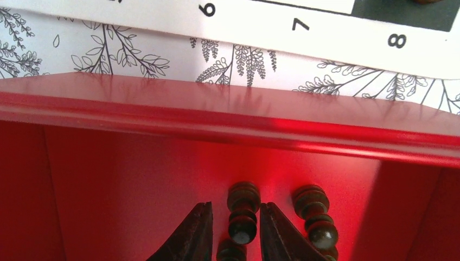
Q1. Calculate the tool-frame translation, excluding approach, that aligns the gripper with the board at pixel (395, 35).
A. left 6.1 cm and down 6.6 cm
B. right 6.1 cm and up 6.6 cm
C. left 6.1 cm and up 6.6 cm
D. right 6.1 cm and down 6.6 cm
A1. B

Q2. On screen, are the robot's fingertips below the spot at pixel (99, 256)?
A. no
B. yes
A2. A

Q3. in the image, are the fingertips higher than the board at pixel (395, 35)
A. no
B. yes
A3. A

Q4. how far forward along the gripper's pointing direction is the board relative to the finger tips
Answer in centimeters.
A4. 2.5 cm

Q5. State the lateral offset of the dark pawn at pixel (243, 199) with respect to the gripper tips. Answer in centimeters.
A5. Right 0.4 cm

